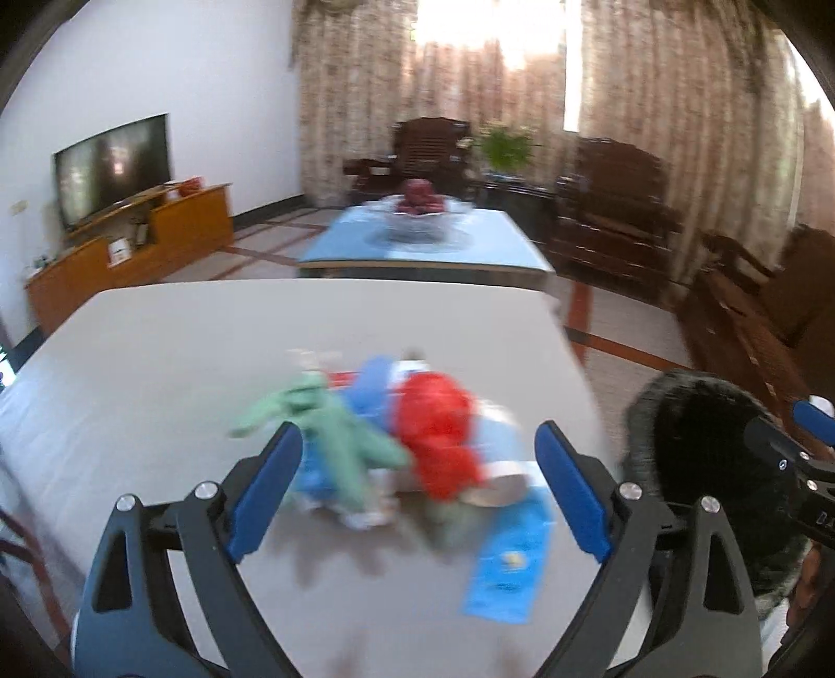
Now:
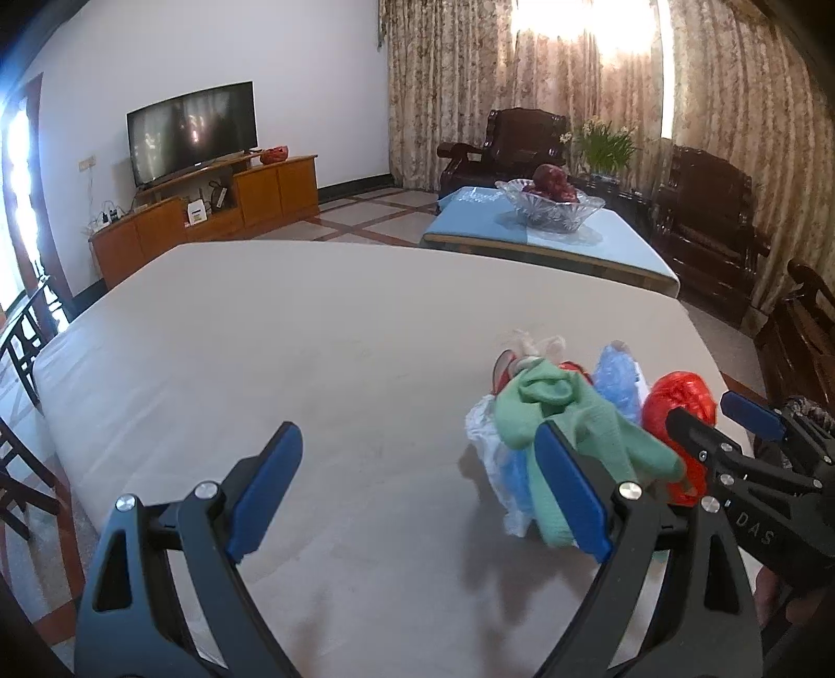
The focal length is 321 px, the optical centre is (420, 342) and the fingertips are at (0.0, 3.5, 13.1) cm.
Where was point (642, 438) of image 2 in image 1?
[363, 433]
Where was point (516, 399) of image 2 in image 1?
[276, 404]
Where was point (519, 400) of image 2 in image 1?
[277, 405]
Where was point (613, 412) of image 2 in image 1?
[337, 412]
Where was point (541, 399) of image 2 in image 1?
[291, 404]
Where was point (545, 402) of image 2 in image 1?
[294, 406]
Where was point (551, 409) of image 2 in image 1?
[297, 411]
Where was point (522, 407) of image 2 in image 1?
[276, 411]
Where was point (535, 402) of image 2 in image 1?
[289, 406]
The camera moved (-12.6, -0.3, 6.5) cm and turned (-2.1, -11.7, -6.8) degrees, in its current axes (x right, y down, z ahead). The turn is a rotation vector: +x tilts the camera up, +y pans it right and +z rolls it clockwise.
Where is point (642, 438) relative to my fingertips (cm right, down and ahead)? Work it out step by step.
Same point in image 1: (363, 433)
Lens distortion: too large to triangulate
Estimated depth ≈ 14.3 cm
Right of the camera ≈ 12.5 cm
Down from the camera ≈ 5.4 cm
From the fingertips = (right, down, depth) − fingertips = (12.5, 5.4, 14.3) − (0.0, 3.5, 13.1) = (12.5, 1.9, 1.2) cm
Between the fingers? no
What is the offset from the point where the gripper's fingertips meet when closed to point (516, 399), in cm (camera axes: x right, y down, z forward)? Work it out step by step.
Same point in image 1: (276, 404)
Lens distortion: too large to triangulate
Estimated depth ≈ 17.9 cm
Right of the camera ≈ 5.6 cm
Down from the camera ≈ 3.3 cm
From the fingertips = (right, down, depth) − fingertips = (5.6, 3.3, 17.9) − (0.0, 3.5, 13.1) = (5.6, -0.2, 4.8) cm
Between the fingers? no
